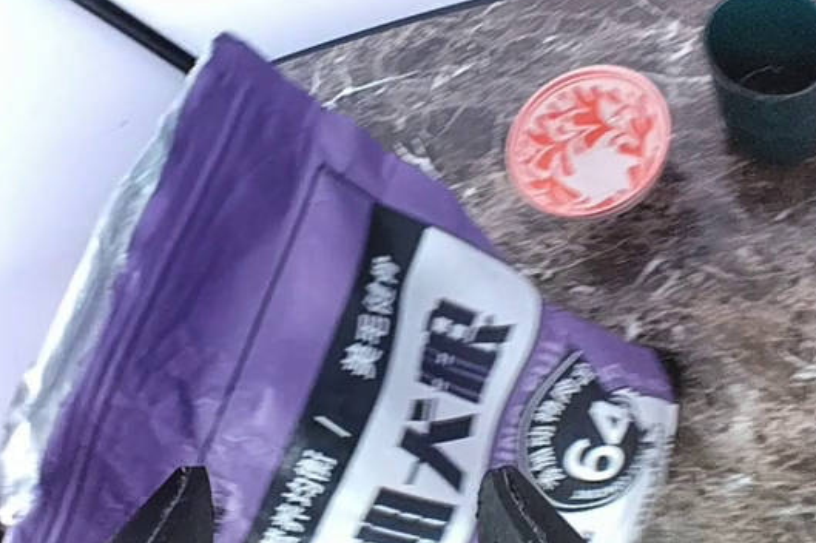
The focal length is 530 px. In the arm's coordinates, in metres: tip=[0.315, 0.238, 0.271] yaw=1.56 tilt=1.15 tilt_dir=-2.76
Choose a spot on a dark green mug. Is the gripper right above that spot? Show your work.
Dark green mug: pixel (778, 54)
Spot straight below the gripper: (627, 488)
Error right in the picture ~ 0.185 m
Error up in the picture ~ 0.225 m
Picture right, in the arm's axes = (cos(yaw), sin(yaw)) = (cos(1.56), sin(1.56)) = (0.011, 1.000)
Picture up, in the arm's axes = (-sin(yaw), cos(yaw)) = (-1.000, 0.011)
Move = error right * picture right + error up * picture up = 0.185 * (0.011, 1.000) + 0.225 * (-1.000, 0.011) = (-0.223, 0.187) m
Goal = tip + move = (0.315, 0.238) + (-0.223, 0.187) = (0.092, 0.425) m
Distance to move = sqrt((-0.223)**2 + 0.187**2) = 0.291 m
Lined up (within 0.02 m)? 0.291 >= 0.02, so no
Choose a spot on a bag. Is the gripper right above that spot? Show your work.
Bag: pixel (318, 337)
Spot straight below the gripper: (627, 488)
Error right in the picture ~ -0.017 m
Error up in the picture ~ 0.041 m
Picture right, in the arm's axes = (cos(yaw), sin(yaw)) = (cos(1.56), sin(1.56)) = (0.011, 1.000)
Picture up, in the arm's axes = (-sin(yaw), cos(yaw)) = (-1.000, 0.011)
Move = error right * picture right + error up * picture up = -0.017 * (0.011, 1.000) + 0.041 * (-1.000, 0.011) = (-0.041, -0.017) m
Goal = tip + move = (0.315, 0.238) + (-0.041, -0.017) = (0.274, 0.221) m
Distance to move = sqrt((-0.041)**2 + (-0.017)**2) = 0.044 m
Lined up (within 0.02 m)? 0.044 >= 0.02, so no
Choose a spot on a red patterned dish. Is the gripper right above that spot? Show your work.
Red patterned dish: pixel (590, 139)
Spot straight below the gripper: (627, 488)
Error right in the picture ~ 0.031 m (as if seen from straight overhead; perspective puts the point's pixel left of the landing spot)
Error up in the picture ~ 0.238 m
Picture right, in the arm's axes = (cos(yaw), sin(yaw)) = (cos(1.56), sin(1.56)) = (0.011, 1.000)
Picture up, in the arm's axes = (-sin(yaw), cos(yaw)) = (-1.000, 0.011)
Move = error right * picture right + error up * picture up = 0.031 * (0.011, 1.000) + 0.238 * (-1.000, 0.011) = (-0.238, 0.034) m
Goal = tip + move = (0.315, 0.238) + (-0.238, 0.034) = (0.077, 0.272) m
Distance to move = sqrt((-0.238)**2 + 0.034**2) = 0.240 m
Lined up (within 0.02 m)? 0.240 >= 0.02, so no
